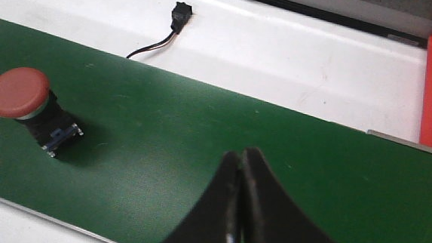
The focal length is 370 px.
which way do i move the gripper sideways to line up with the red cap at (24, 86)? left
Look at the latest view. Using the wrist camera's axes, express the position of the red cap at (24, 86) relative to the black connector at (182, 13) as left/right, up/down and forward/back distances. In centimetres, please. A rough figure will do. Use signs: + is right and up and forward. [-6, -9, -22]
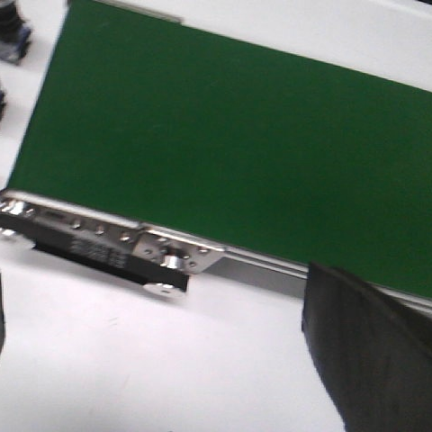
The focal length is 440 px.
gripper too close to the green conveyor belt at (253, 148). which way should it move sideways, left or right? left
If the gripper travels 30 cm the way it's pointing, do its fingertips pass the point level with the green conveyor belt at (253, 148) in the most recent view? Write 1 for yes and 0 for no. 1
